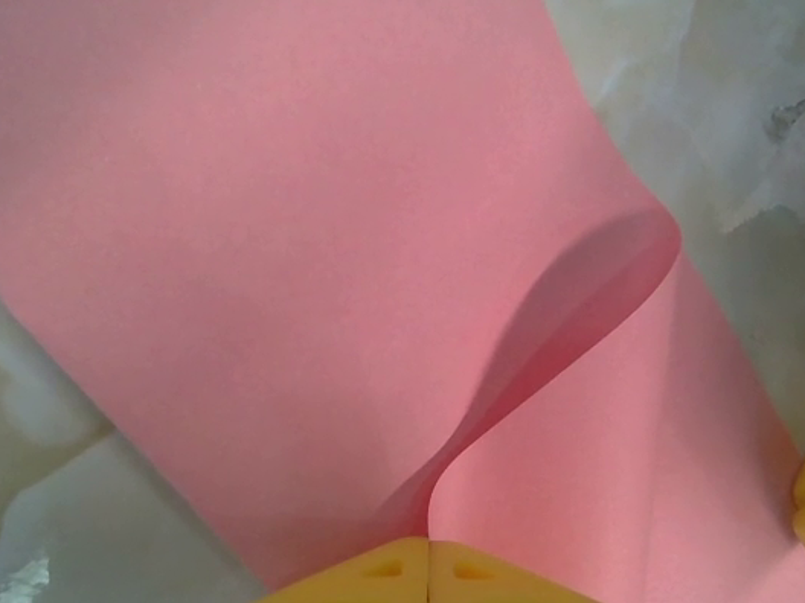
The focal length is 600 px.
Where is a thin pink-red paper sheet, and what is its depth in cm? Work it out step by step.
Pixel: (328, 229)
Edges: (156, 465), (639, 184)
Size in the image = sqrt((639 - 156)^2 + (465 - 184)^2) = 559 px
Actual size: about 9.7 cm
Depth = focal length * actual size / size in the image = 600 * 9.7 / 559 = 10.4 cm
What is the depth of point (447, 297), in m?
0.102
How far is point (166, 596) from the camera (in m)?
0.091
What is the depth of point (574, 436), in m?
0.110
